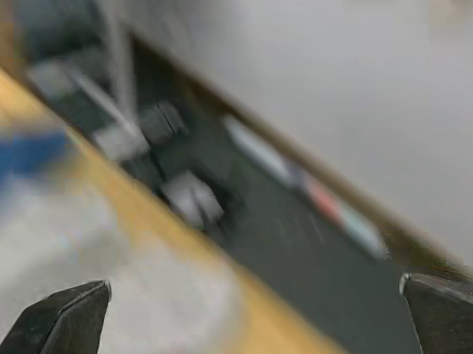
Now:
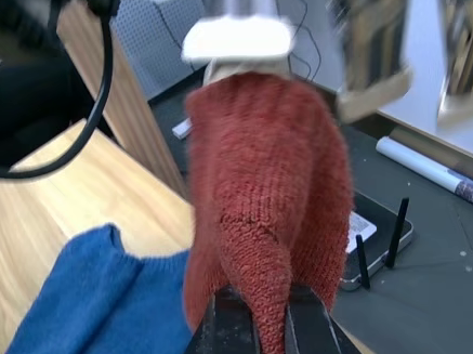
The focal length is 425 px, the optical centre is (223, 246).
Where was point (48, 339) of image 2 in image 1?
out of view
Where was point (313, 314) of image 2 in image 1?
on the gripper
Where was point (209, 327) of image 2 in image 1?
on the gripper
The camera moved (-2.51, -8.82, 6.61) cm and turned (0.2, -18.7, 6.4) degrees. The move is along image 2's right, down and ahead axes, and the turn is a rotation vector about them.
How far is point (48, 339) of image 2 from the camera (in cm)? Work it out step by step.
Match in image 1: out of view, so can't triangulate
Estimated depth ≈ 32.3 cm
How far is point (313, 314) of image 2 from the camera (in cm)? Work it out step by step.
Match in image 1: it moves with the camera, so can't triangulate
Estimated depth ≈ 7.2 cm
